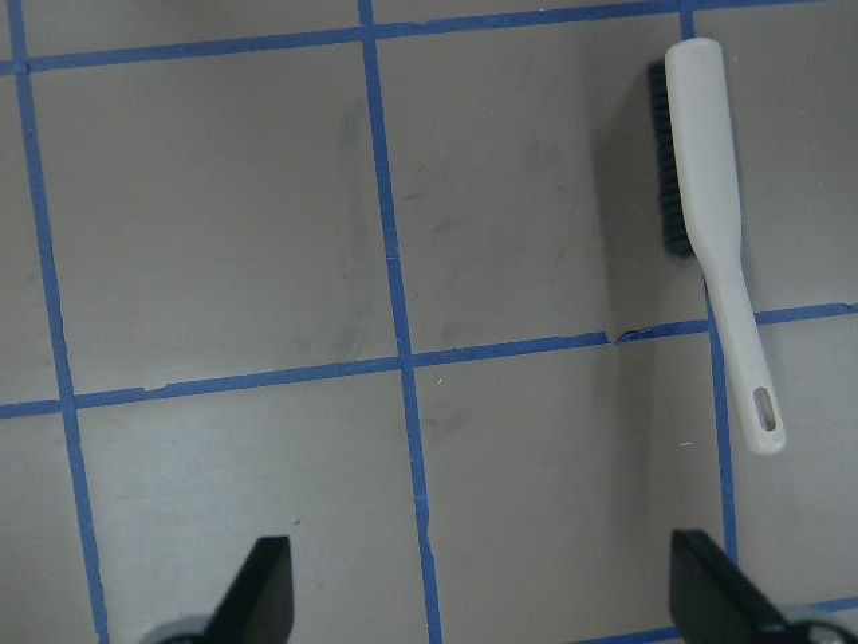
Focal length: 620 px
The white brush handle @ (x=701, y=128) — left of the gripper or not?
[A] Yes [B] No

B

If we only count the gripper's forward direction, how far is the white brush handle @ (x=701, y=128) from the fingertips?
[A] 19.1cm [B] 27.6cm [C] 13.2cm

B

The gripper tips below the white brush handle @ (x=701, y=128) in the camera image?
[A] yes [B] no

A

